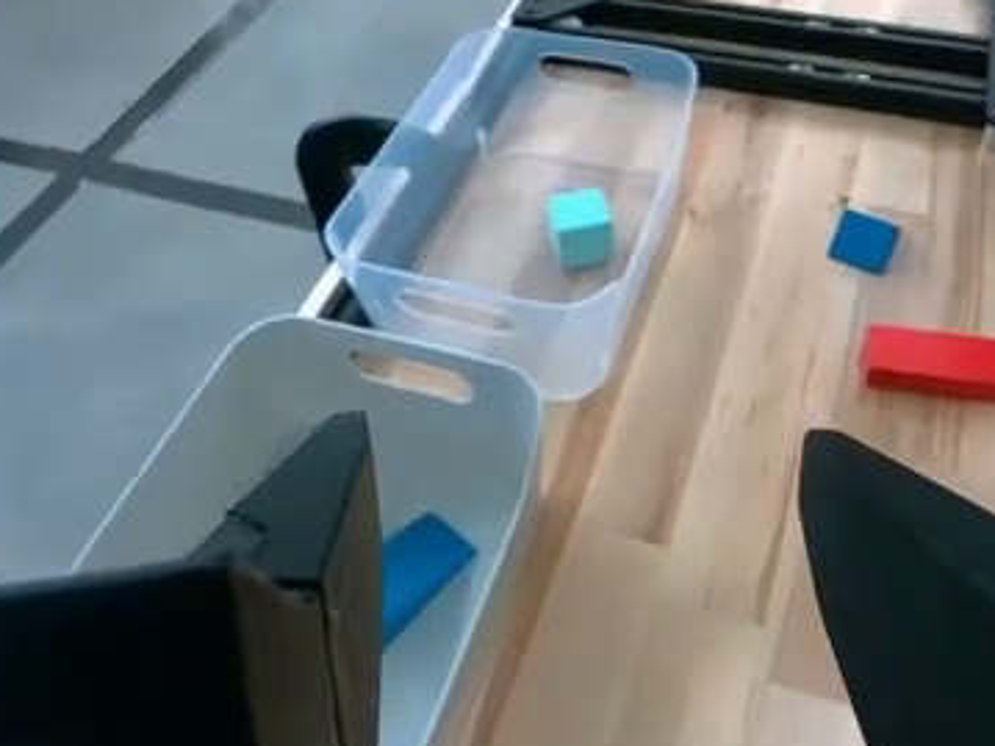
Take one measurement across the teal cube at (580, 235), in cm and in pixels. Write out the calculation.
Real span ≈ 4.4 cm
Edges: (580, 189), (580, 270)
Apparent span = 270 - 189 = 81 px
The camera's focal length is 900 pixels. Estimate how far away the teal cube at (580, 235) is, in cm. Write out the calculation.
Depth = focal length * real span / apparent span = 900 * 4.4 / 81 = 48.9 cm
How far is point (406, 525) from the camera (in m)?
0.390
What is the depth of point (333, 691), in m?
0.063
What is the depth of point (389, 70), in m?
2.088
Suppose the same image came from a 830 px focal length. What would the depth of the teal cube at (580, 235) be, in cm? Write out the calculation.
Depth = focal length * real span / apparent span = 830 * 4.4 / 81 = 45.1 cm
